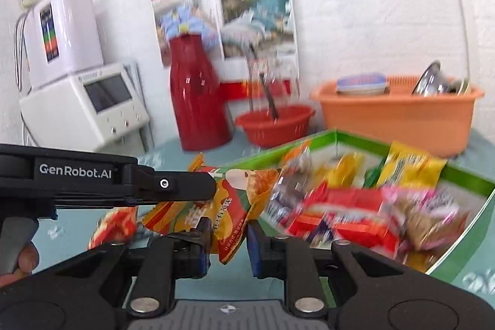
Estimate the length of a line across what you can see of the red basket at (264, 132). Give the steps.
Physical size ≈ 14.0 cm
Opposite edges: (245, 132), (309, 122)
Size in the image = sqrt((309 - 245)^2 + (132 - 122)^2) = 65 px
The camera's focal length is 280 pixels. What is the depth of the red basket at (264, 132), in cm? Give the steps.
Depth = focal length * physical size / size in the image = 280 * 14.0 / 65 = 60.3 cm
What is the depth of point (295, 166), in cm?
35.1
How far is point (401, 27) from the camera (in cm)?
51.9
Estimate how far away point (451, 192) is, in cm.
24.0
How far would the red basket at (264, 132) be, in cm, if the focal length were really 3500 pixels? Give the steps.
Depth = focal length * physical size / size in the image = 3500 * 14.0 / 65 = 753.8 cm
